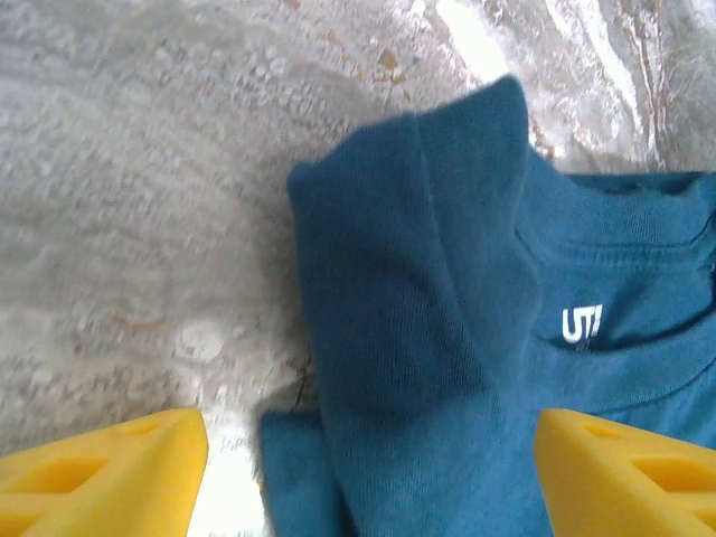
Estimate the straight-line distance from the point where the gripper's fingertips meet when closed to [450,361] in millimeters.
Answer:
23

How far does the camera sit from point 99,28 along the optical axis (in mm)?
82

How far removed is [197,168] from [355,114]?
4.2 cm

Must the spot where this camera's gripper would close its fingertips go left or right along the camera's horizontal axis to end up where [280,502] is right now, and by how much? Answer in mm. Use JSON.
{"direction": "left", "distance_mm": 22}

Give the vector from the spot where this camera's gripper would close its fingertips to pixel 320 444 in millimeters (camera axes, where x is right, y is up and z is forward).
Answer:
(-12, -8, 15)

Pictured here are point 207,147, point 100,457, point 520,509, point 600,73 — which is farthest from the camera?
point 600,73

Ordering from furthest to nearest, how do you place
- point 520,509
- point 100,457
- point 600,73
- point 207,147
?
1. point 600,73
2. point 520,509
3. point 207,147
4. point 100,457

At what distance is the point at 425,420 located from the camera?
95mm

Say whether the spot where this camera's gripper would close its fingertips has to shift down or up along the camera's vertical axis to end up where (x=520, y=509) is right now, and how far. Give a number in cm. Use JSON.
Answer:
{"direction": "down", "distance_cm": 4.1}

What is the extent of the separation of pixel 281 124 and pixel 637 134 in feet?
0.523

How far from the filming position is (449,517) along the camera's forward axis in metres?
0.102

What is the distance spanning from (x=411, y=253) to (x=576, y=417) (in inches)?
1.76

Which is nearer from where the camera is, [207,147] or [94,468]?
[94,468]

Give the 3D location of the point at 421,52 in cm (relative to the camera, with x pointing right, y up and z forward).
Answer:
(1.6, 6.0, 12.1)

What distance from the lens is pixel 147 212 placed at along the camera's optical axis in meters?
0.090

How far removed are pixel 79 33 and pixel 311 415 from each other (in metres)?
0.095

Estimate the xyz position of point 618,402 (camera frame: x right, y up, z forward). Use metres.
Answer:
(0.091, -0.048, 0.156)

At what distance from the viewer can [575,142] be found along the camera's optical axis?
6.38 inches

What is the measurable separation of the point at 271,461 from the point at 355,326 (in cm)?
4.2

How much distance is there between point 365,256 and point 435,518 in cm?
6.3

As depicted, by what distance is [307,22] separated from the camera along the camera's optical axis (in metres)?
0.103

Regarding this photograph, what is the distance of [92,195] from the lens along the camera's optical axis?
84 millimetres

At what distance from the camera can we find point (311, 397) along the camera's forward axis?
11.5cm

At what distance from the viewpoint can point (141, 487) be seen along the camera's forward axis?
70mm

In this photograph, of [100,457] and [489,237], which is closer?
[100,457]

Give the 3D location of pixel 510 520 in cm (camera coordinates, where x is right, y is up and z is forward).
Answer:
(4.6, -7.8, 13.5)

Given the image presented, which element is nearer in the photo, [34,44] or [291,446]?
[34,44]
